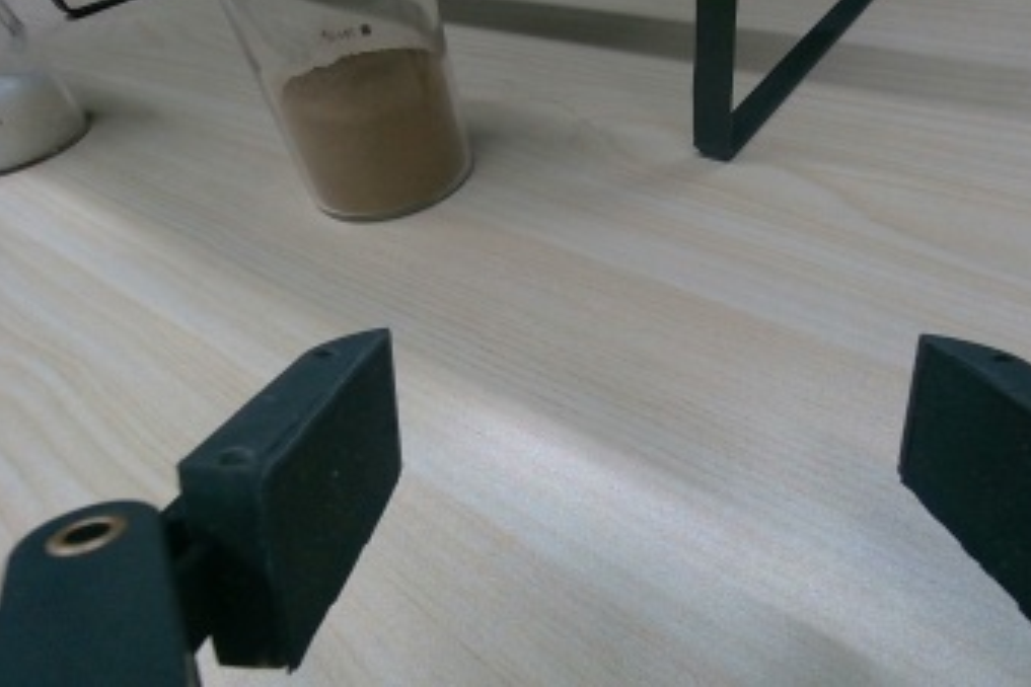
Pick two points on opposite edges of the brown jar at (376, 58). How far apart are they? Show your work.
Actual size ≈ 5.5 cm
Endpoints: (270, 103), (441, 31)
Apparent size = √((441 - 270)² + (103 - 31)²) = 186 px
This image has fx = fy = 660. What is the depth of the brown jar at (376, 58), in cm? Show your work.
Distance = focal length · actual size / apparent size = 660 · 5.5 / 186 = 19.5 cm
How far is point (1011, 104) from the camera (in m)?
0.224
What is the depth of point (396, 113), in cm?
19.6
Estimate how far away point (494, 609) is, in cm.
11.7
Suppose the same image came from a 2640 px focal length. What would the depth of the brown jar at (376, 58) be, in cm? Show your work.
Distance = focal length · actual size / apparent size = 2640 · 5.5 / 186 = 78.1 cm
